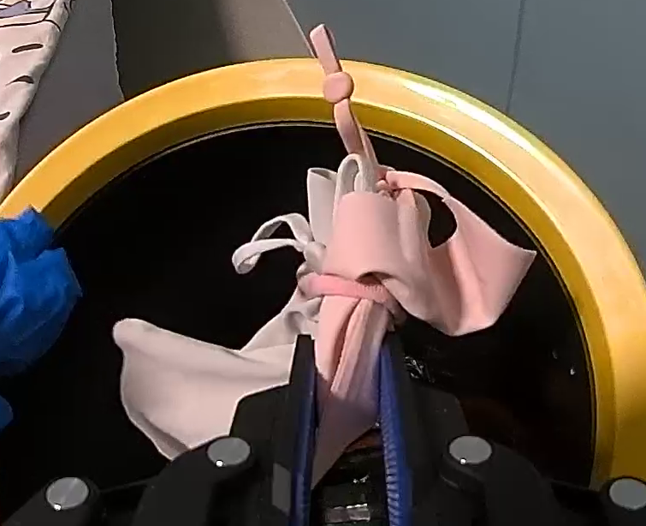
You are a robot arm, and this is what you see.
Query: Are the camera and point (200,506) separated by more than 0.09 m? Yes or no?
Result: No.
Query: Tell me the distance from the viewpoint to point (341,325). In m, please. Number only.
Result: 0.114
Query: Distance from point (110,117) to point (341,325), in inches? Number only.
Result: 6.2
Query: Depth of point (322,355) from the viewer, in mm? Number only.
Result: 114
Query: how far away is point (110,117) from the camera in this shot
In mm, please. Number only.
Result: 212
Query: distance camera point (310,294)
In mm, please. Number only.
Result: 123
